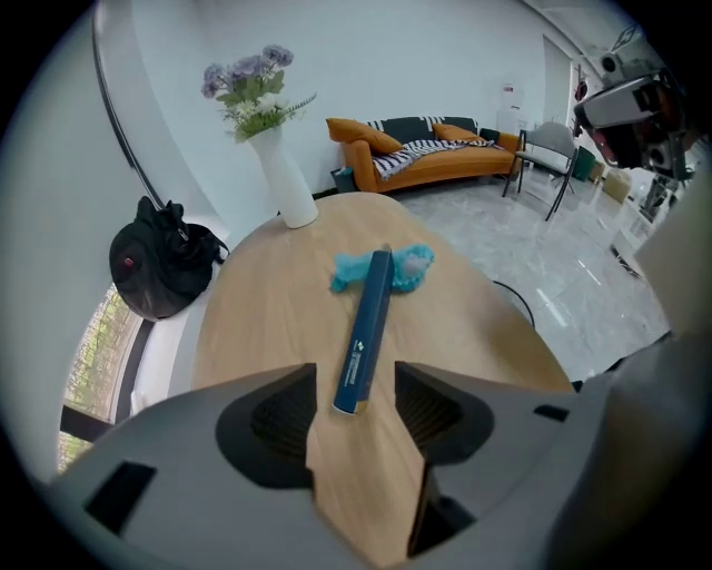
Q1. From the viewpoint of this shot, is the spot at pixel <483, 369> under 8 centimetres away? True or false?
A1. False.

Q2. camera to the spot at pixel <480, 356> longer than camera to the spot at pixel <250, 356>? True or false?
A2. False.

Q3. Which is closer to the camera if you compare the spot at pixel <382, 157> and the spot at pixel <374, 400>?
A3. The spot at pixel <374, 400>.

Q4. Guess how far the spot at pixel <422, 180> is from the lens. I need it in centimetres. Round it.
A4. Approximately 113 centimetres.

